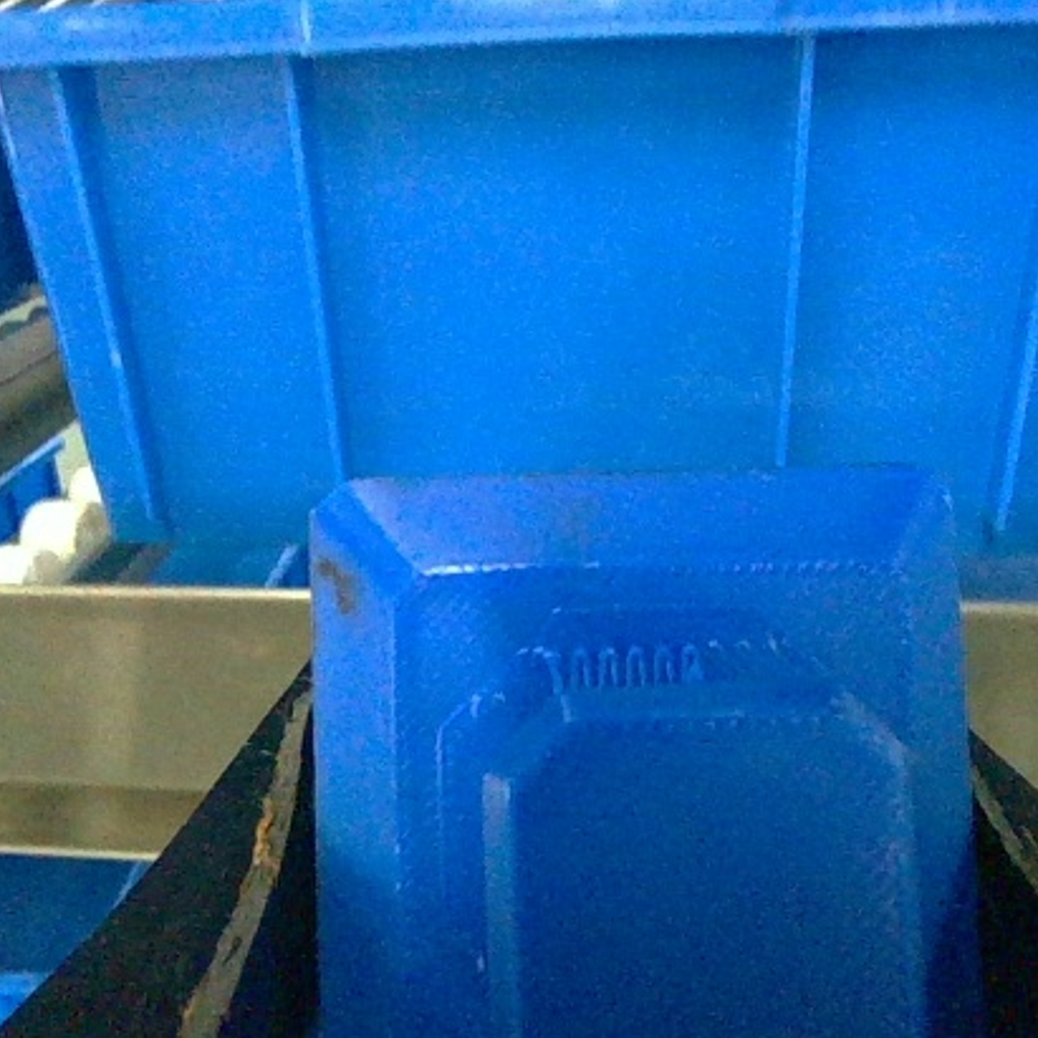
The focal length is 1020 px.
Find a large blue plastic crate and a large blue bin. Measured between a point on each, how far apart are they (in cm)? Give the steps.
Large blue plastic crate: pixel (640, 761), depth ~ 6.4 cm
Large blue bin: pixel (640, 236), depth ~ 29.1 cm
Gap in the image plane ~ 8.6 cm
Depth gap = 29.1 - 6.4 = 22.7 cm
Total distance = sqrt(gap in the image plane**2 + depth gap**2) = sqrt(8.6**2 + 22.7**2) = 24.3 cm
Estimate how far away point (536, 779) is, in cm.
6.3
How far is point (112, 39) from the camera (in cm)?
27.9
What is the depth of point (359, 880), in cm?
6.7
